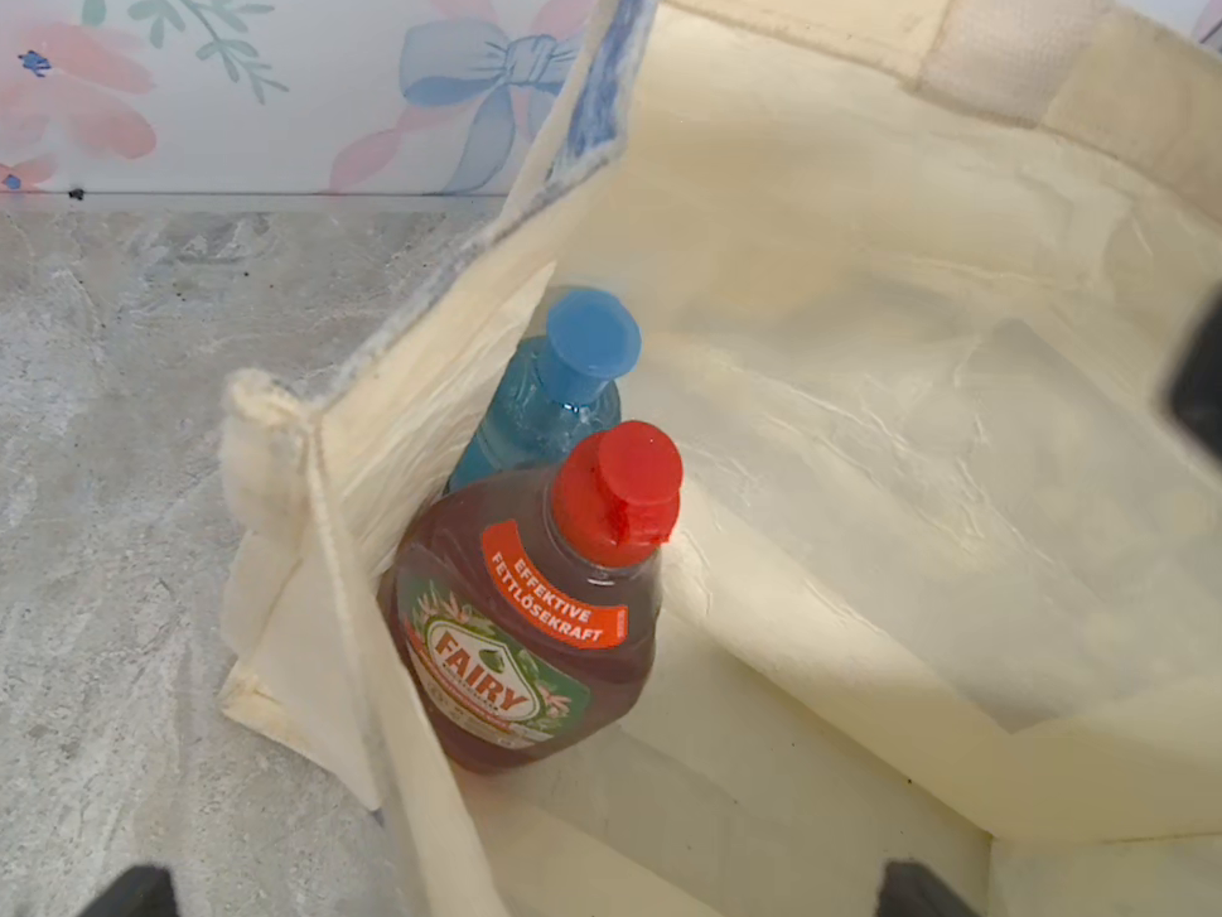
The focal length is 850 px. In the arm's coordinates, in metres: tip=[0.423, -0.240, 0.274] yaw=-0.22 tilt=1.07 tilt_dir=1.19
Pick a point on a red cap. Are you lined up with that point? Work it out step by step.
Red cap: pixel (619, 478)
Going straight down, the gripper lands at: (520, 900)
Offset right in the picture ≈ 0.036 m
Offset up in the picture ≈ 0.085 m
Picture right, in the arm's axes = (cos(yaw), sin(yaw)) = (cos(-0.22), sin(-0.22)) = (0.976, -0.218)
Picture up, in the arm's axes = (-sin(yaw), cos(yaw)) = (0.218, 0.976)
Move = offset right * picture right + offset up * picture up = 0.036 * (0.976, -0.218) + 0.085 * (0.218, 0.976) = (0.054, 0.075) m
New position = tip + move = (0.423, -0.240) + (0.054, 0.075) = (0.477, -0.165) m
Length of the move = sqrt(0.054^2 + 0.075^2) = 0.092 m
Lined up (within 0.02 m)? 0.092 >= 0.02, so no
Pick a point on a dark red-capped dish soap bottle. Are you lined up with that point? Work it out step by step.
Dark red-capped dish soap bottle: pixel (518, 588)
Going straight down, the gripper lands at: (520, 900)
Offset right in the picture ≈ 0.026 m
Offset up in the picture ≈ 0.077 m
Picture right, in the arm's axes = (cos(yaw), sin(yaw)) = (cos(-0.22), sin(-0.22)) = (0.976, -0.218)
Picture up, in the arm's axes = (-sin(yaw), cos(yaw)) = (0.218, 0.976)
Move = offset right * picture right + offset up * picture up = 0.026 * (0.976, -0.218) + 0.077 * (0.218, 0.976) = (0.042, 0.069) m
New position = tip + move = (0.423, -0.240) + (0.042, 0.069) = (0.465, -0.171) m
Length of the move = sqrt(0.042^2 + 0.069^2) = 0.081 m
Lined up (within 0.02 m)? 0.081 >= 0.02, so no
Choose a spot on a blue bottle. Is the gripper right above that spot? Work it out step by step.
Blue bottle: pixel (552, 405)
Going straight down, the gripper lands at: (520, 900)
Offset right in the picture ≈ 0.038 m
Offset up in the picture ≈ 0.140 m
Picture right, in the arm's axes = (cos(yaw), sin(yaw)) = (cos(-0.22), sin(-0.22)) = (0.976, -0.218)
Picture up, in the arm's axes = (-sin(yaw), cos(yaw)) = (0.218, 0.976)
Move = offset right * picture right + offset up * picture up = 0.038 * (0.976, -0.218) + 0.140 * (0.218, 0.976) = (0.068, 0.128) m
New position = tip + move = (0.423, -0.240) + (0.068, 0.128) = (0.491, -0.112) m
Length of the move = sqrt(0.068^2 + 0.128^2) = 0.145 m
Lined up (within 0.02 m)? 0.145 >= 0.02, so no
